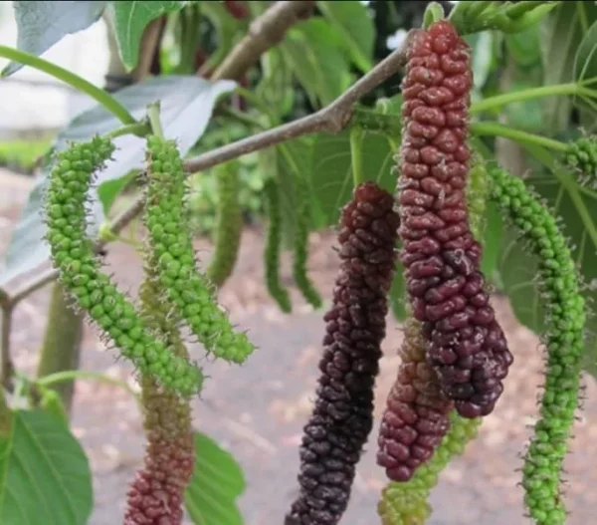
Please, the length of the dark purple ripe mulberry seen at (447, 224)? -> 0.080 metres.
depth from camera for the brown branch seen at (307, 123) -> Roughly 0.358 metres.
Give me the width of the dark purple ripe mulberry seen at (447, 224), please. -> roughly 0.014 metres
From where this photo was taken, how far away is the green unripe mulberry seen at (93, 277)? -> Roughly 0.313 metres from the viewpoint.
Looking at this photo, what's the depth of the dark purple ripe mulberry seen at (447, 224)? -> Depth: 0.305 metres.
